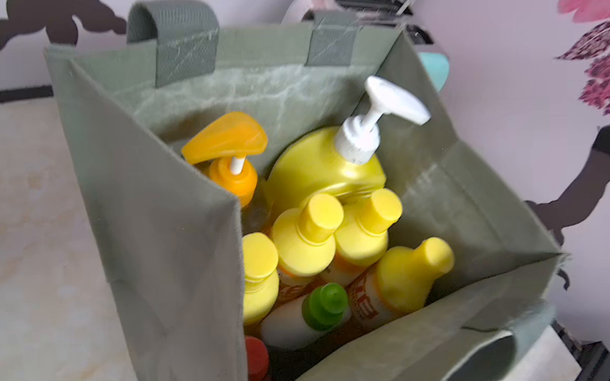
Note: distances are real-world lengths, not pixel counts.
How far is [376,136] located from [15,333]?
14.99 inches

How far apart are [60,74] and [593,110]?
0.71 metres

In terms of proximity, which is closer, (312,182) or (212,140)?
(212,140)

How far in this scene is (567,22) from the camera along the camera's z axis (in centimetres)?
57.3

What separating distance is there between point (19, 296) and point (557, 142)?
2.616ft

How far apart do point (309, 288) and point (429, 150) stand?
14.5 centimetres

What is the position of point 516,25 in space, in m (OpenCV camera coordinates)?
(0.374, -0.271, 0.635)

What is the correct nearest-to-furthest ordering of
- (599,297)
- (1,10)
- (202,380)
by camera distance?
(202,380), (1,10), (599,297)

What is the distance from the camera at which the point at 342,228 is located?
0.29m

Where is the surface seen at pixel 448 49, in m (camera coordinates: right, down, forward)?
(0.298, -0.269, 0.743)

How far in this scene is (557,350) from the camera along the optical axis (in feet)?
1.93

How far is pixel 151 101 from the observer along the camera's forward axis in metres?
0.22

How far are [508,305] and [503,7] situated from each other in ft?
2.03

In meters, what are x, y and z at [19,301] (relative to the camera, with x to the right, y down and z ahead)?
(-0.282, 0.105, 0.356)

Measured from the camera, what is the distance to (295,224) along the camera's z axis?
268mm

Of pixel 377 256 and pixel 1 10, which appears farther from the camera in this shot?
pixel 1 10

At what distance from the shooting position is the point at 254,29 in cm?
23.5

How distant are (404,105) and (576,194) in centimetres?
53.3

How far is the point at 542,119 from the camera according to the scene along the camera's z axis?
63.0cm

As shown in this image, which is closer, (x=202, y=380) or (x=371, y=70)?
(x=202, y=380)

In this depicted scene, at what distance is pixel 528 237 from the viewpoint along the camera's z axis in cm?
23.9

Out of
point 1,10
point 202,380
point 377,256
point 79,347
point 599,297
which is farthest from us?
point 599,297

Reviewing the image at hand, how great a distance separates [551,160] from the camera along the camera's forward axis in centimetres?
63.2
